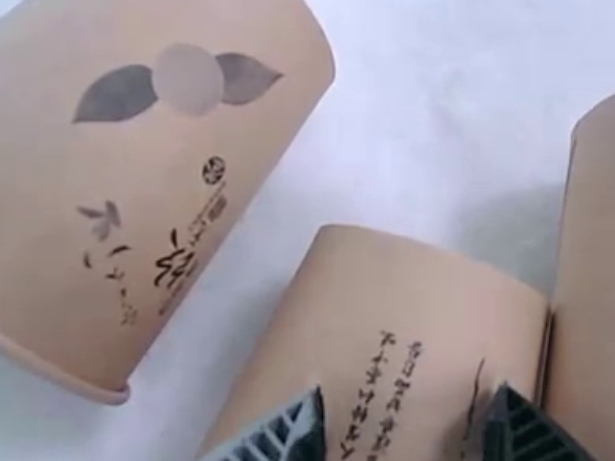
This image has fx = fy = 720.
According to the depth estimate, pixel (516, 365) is 12.1 cm from the camera.
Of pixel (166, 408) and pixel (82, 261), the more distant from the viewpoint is pixel (166, 408).
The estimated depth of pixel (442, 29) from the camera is 17.1 cm.
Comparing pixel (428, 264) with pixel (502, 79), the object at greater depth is pixel (502, 79).
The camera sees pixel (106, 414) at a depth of 16.3 cm.
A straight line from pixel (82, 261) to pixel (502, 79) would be 10.4 cm long.
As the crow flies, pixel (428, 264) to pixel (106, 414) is 8.6 cm.
